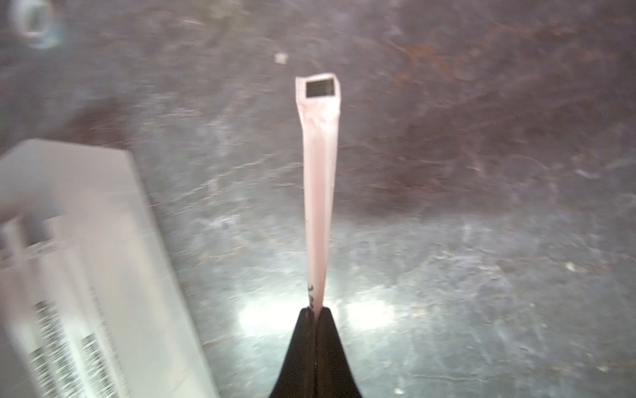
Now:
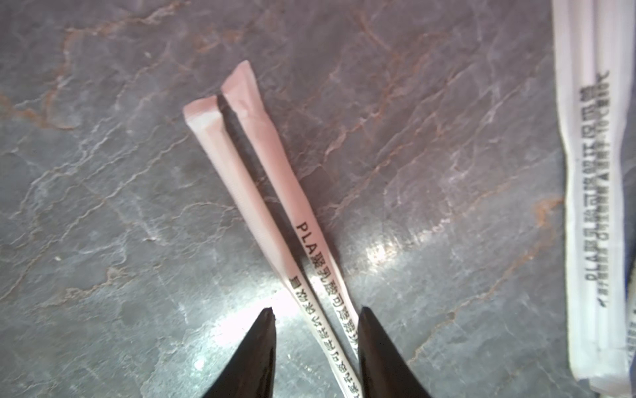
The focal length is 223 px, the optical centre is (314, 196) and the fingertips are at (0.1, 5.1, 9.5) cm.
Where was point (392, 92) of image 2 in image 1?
out of view
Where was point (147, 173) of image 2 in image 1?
[498, 124]
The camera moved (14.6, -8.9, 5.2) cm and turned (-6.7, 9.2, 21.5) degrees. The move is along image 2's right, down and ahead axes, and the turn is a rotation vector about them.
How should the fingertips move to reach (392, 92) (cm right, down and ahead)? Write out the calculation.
Match in image 1: out of view, so can't triangulate
Depth by eye ≈ 9.7 cm
Right of the camera ≈ 3.4 cm
Down from the camera ≈ -4.2 cm
From the fingertips = (right, down, depth) - fingertips = (3.4, -4.2, 9.7) - (0.1, 5.1, 9.5) = (3.3, -9.3, 0.2) cm
Between the fingers? no
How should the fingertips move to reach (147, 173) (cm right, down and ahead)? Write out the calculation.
Match in image 1: (498, 124)
Lens distortion: small
Corrected for the turn = (498, 124) rotated by (6.7, -9.2, -21.5) degrees = (413, 49)
Shift in x = 413 - 147 = 266 px
Pixels from centre = 413 - 314 = 99 px
Depth = (focal length * move right - pixels from centre * move ahead) / shift = (223 * 14.6 - 99 * 5.2) / 266 = (3255.8 - 514.8) / 266 = 2741 / 266 = 10.3 cm
Right of the camera = (x - centre x) * depth / focal length = (147 - 314) * 10.3 / 223 = -7.7 cm
Down from the camera = (y - centre y) * depth / focal length = (173 - 196) * 10.3 / 223 = -1.1 cm
From the fingertips = (right, down, depth) - fingertips = (-7.7, -1.1, 10.3) - (0.1, 5.1, 9.5) = (-7.8, -6.2, 0.8) cm
Between the fingers? no
